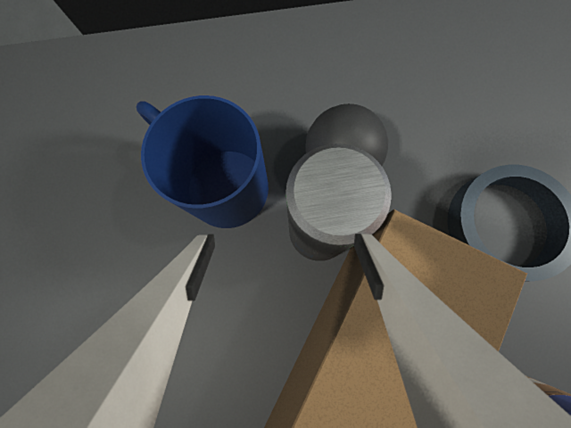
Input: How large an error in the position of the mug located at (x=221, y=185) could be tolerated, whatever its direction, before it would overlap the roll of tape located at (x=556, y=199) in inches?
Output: 6.4
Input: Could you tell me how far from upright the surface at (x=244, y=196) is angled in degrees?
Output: 1
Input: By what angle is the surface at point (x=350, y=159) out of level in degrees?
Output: 0
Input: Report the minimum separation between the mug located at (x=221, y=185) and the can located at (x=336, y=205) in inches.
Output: 1.1
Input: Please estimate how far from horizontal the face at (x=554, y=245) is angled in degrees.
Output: 90
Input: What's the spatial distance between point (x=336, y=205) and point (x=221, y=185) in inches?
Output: 6.5
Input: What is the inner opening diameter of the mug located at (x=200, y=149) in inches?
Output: 2.9
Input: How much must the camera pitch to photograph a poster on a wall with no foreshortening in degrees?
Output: 78
